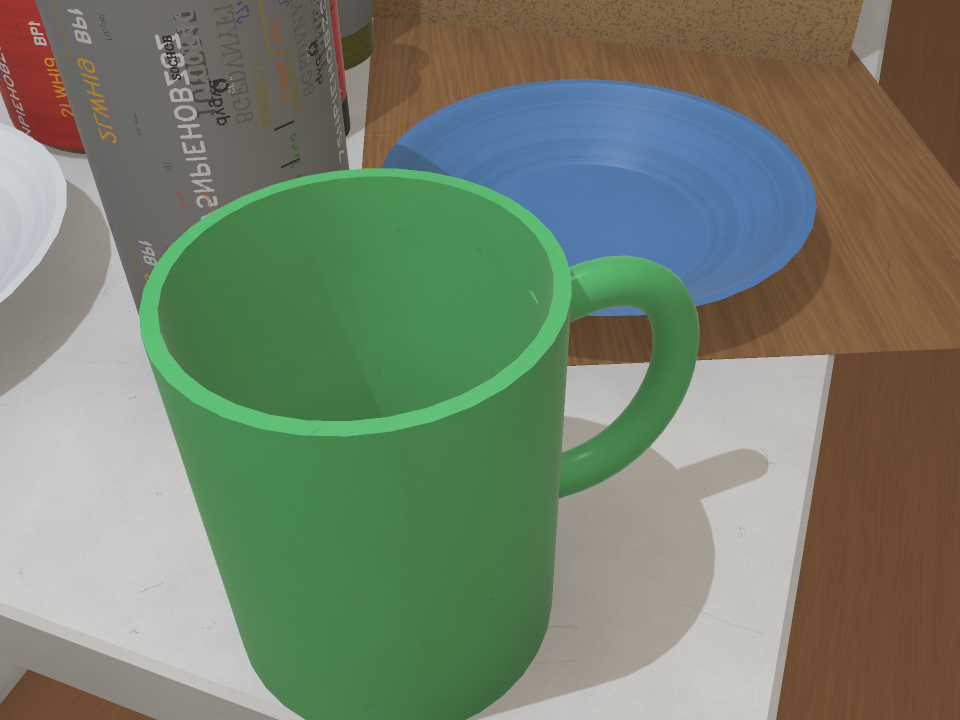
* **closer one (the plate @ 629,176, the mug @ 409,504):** mug
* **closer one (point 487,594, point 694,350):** point 487,594
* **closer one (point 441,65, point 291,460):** point 291,460
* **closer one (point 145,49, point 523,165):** point 145,49
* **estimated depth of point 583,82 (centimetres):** 37
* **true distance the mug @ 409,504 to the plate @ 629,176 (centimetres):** 23
